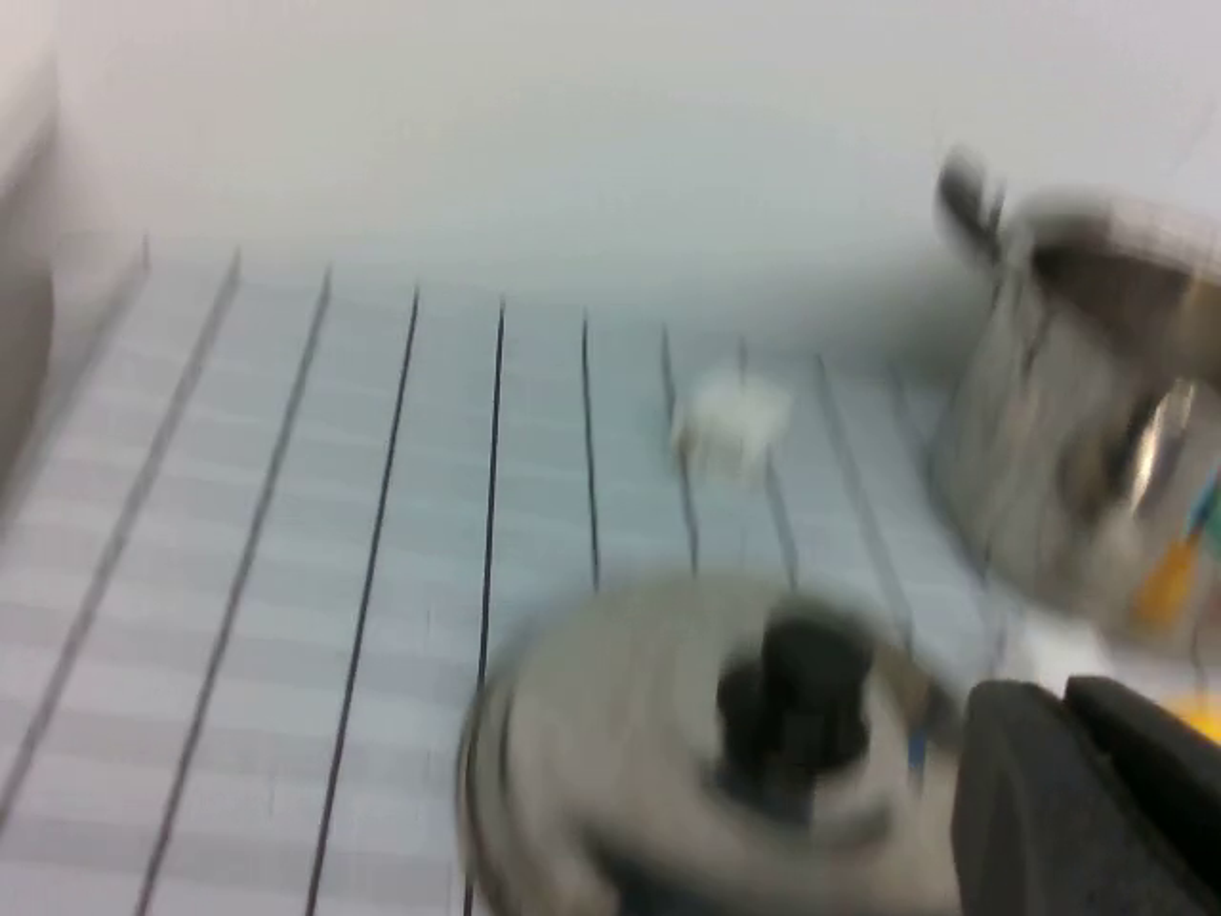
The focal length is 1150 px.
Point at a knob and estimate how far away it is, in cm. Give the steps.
Pixel: (790, 705)
Edges: (789, 785), (797, 619)
Size in the image = √((797 - 789)² + (785 - 619)²) = 166 px
Actual size ≈ 5.2 cm
Depth = focal length × actual size / size in the image = 1150 × 5.2 / 166 = 36.0 cm
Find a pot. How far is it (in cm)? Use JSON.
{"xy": [1078, 439], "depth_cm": 51.7}
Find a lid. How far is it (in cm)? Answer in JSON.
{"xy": [701, 745], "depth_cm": 38.4}
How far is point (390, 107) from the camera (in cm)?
61.9
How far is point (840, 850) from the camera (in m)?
0.35
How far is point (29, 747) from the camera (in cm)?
37.2
